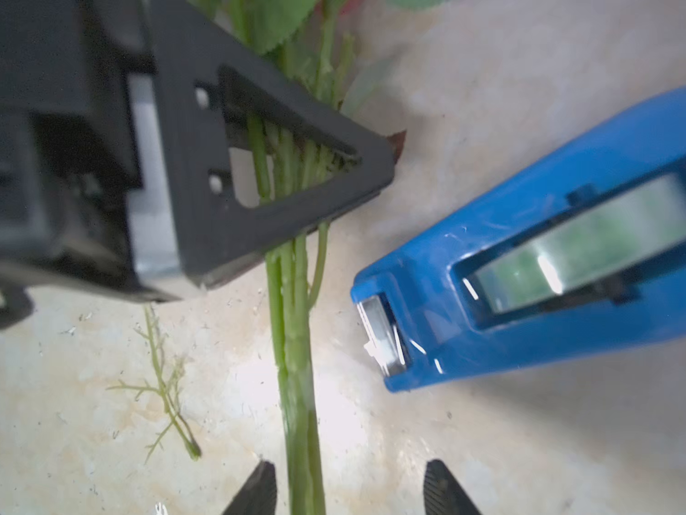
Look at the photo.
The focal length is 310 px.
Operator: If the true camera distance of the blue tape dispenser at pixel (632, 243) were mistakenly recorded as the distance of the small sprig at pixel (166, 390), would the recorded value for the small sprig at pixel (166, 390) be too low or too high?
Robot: too low
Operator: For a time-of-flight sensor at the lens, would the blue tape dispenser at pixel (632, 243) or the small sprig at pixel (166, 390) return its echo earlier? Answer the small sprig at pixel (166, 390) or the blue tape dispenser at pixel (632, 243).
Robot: the blue tape dispenser
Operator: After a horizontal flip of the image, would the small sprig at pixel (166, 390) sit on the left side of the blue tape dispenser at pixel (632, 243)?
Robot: no
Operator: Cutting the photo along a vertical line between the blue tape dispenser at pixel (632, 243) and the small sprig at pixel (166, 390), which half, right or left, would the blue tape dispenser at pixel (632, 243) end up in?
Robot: right
